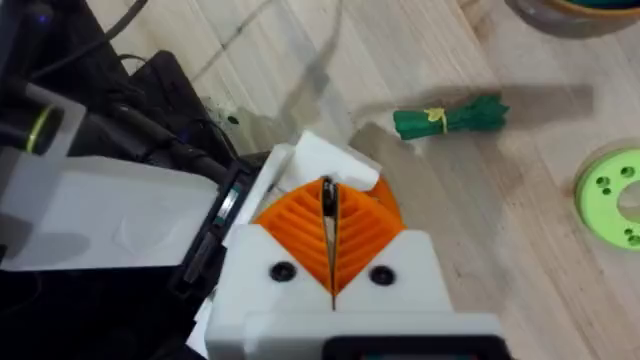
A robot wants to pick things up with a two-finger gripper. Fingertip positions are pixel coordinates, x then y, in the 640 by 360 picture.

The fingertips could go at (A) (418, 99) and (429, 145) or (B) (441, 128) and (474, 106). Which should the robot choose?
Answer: A

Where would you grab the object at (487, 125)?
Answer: [[446, 96], [449, 142]]

